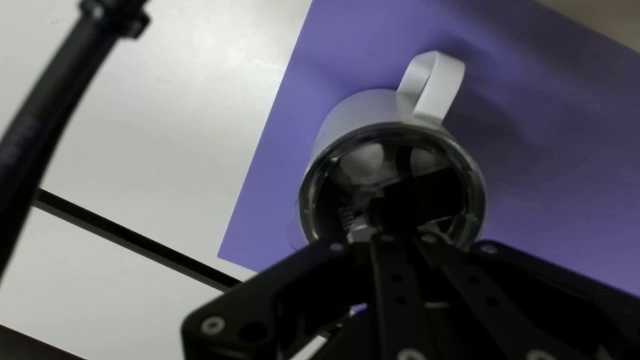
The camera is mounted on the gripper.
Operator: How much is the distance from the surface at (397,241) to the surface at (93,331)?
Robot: It comes to 36.3 centimeters.
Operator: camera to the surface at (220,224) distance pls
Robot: That's 29.8 centimeters.
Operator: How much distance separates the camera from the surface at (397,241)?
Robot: It's roughly 12.6 centimeters from the lens.
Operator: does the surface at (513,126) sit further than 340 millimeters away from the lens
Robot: No
